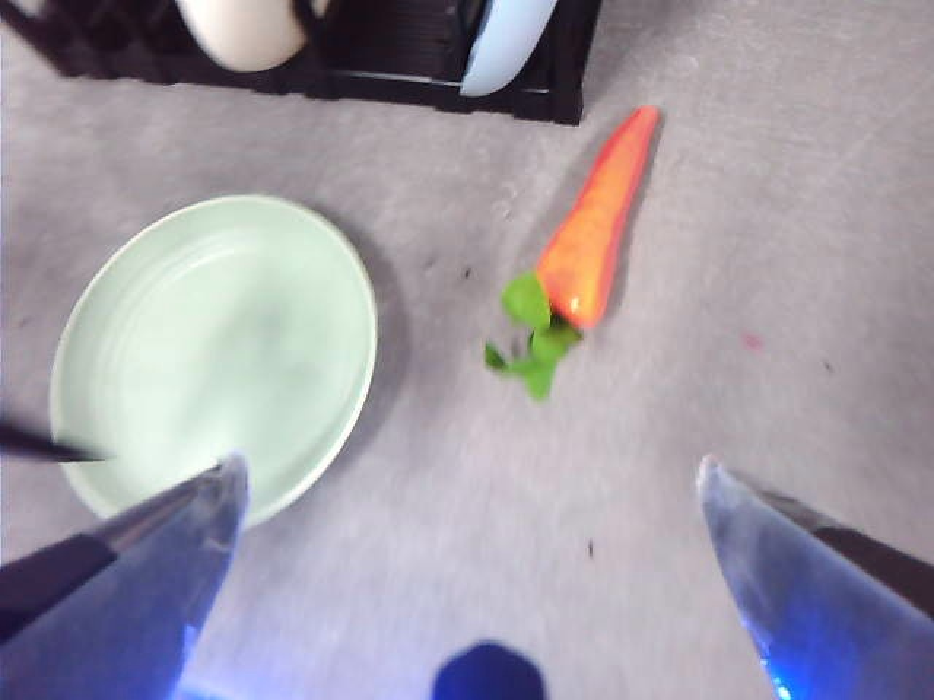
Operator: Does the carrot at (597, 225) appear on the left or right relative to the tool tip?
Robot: That's right.
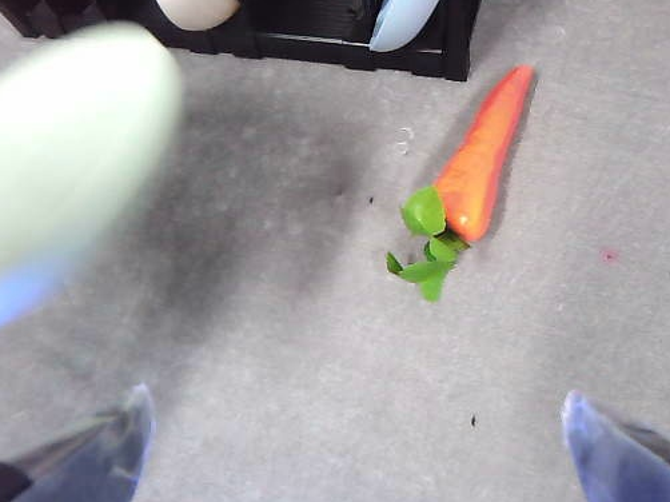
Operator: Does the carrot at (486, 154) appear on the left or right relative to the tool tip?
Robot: That's right.
